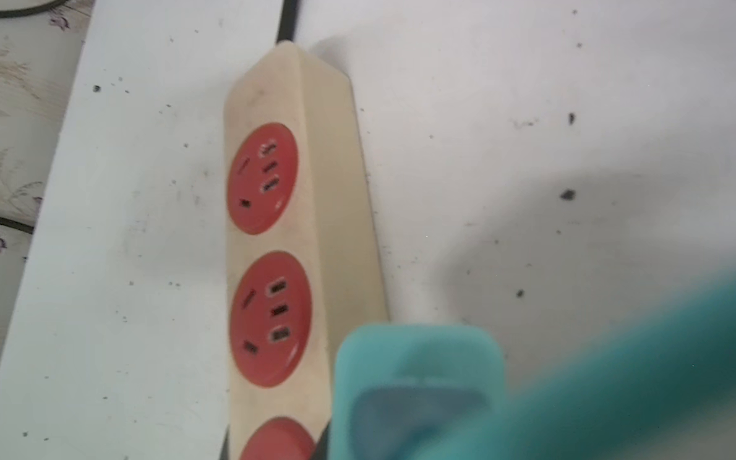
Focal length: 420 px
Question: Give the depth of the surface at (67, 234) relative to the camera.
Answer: 36.2 cm

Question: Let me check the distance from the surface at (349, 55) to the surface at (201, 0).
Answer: 17.0 cm

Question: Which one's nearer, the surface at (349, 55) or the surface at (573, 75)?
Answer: the surface at (573, 75)

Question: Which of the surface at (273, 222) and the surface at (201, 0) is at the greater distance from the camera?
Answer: the surface at (201, 0)

